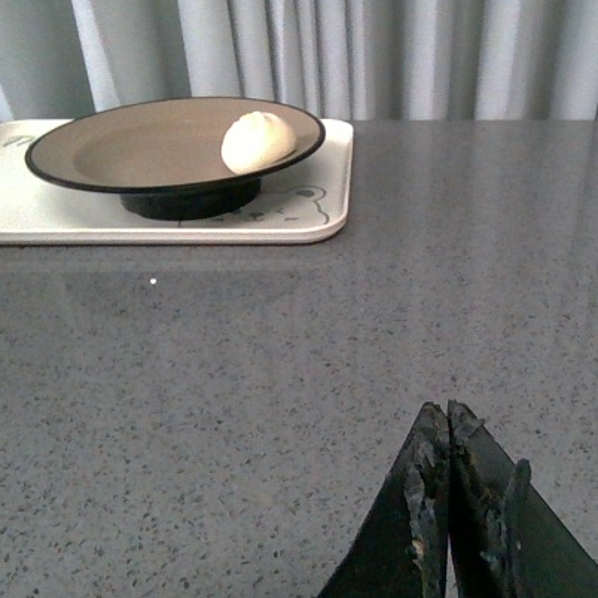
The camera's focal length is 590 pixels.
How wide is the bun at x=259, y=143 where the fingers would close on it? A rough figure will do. 2 in
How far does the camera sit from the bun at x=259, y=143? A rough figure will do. 18 in
